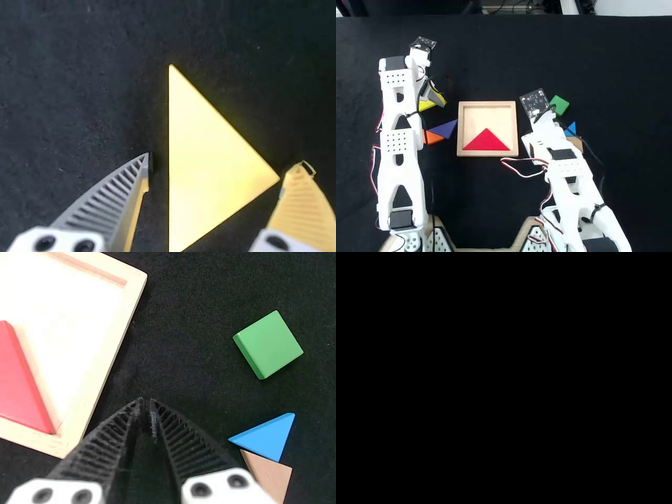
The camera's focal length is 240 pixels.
- Can you tell how far the blue triangle at (x=266, y=436) is from the camera, in cm?
= 15.5
- Camera distance of the point at (x=245, y=481), in cm?
= 7.9
- please estimate depth for the tray at (x=93, y=336)
Report lengths in cm.
= 15.1
- In terms of distance from the camera, does the point at (x=144, y=453) exceed the point at (x=312, y=306)? Write 1 for yes and 0 for no.
= 0
- As seen in the photo, which lies farther from the camera: the point at (x=258, y=289) or the point at (x=116, y=370)?
= point at (x=258, y=289)
